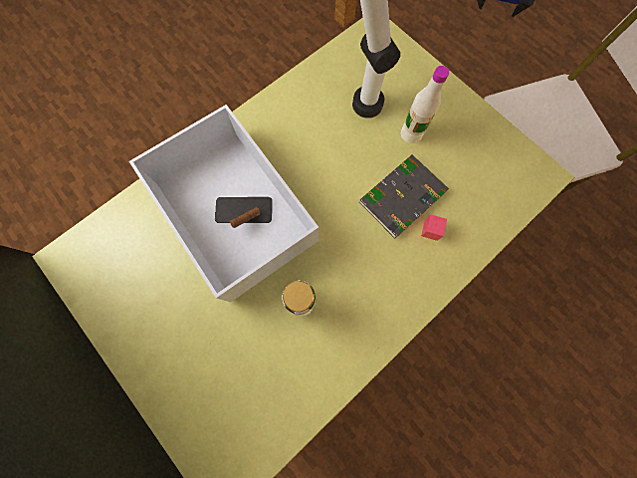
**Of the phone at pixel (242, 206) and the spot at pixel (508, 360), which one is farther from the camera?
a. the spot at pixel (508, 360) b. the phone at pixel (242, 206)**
a.

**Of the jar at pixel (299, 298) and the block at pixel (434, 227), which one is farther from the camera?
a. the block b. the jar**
a.

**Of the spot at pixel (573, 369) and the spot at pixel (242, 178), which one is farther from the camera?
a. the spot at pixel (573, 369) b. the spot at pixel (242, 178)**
a.

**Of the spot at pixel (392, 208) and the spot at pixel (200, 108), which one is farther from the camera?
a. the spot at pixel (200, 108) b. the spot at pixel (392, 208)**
a.

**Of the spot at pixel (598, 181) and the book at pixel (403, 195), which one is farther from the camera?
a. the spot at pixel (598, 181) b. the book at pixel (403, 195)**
a.

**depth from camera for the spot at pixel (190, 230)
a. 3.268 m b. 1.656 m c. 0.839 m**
c.

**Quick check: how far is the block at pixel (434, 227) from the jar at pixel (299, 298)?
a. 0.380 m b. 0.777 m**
a.

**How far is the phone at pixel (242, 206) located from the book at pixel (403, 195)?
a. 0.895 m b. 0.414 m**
b.

